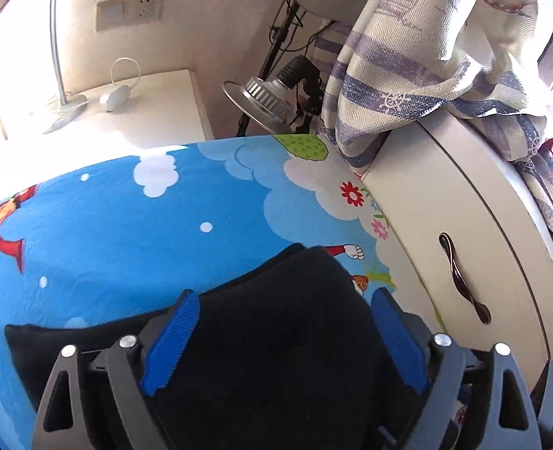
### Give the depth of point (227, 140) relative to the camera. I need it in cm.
About 32.9 cm.

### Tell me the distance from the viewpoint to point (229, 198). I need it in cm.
About 27.3 cm.

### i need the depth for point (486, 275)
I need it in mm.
About 184 mm.

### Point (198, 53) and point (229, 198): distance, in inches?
About 20.3 in.

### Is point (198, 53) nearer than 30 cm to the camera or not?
No.

